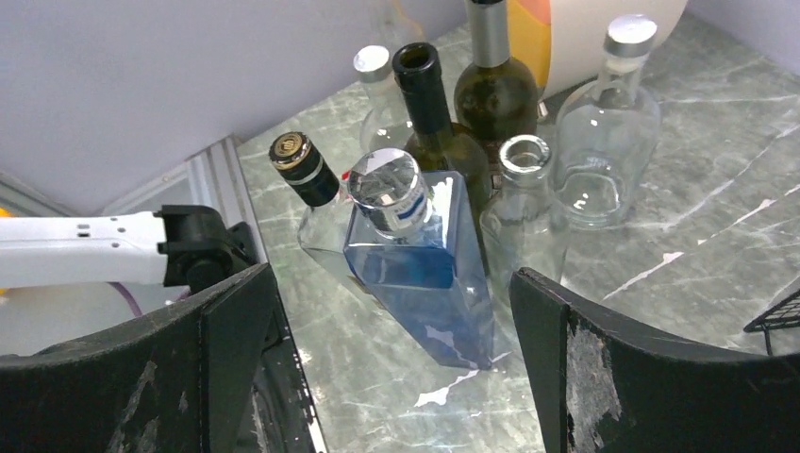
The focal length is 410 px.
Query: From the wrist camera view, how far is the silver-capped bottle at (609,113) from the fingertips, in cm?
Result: 29.9
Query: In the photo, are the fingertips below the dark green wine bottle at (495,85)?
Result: yes
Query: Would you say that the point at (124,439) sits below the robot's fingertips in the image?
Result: yes
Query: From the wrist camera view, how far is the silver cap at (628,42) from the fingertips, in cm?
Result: 26.3
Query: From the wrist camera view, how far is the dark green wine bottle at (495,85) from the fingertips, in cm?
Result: 24.5
